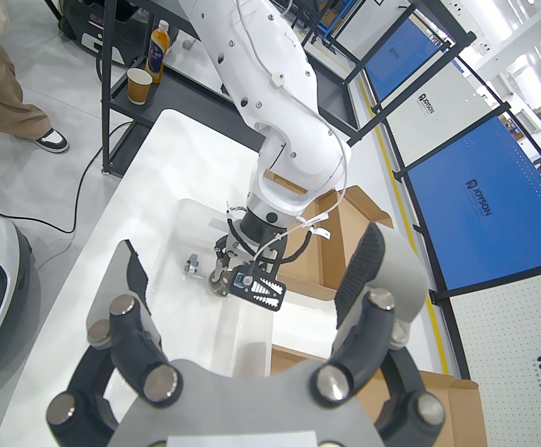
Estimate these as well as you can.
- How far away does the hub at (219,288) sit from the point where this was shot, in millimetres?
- 401 mm
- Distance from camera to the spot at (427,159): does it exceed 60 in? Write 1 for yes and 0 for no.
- 1
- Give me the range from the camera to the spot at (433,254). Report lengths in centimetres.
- 178.4 cm
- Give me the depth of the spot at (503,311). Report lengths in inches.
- 53.0 in
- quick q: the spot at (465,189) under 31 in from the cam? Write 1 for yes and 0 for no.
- 0
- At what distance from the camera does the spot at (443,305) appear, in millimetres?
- 1652 mm
